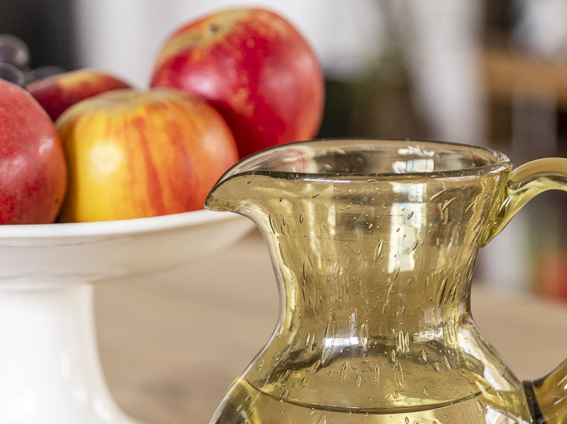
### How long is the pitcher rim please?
About 115 millimetres

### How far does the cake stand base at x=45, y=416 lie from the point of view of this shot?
About 913 millimetres

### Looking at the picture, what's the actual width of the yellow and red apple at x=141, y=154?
About 73 millimetres

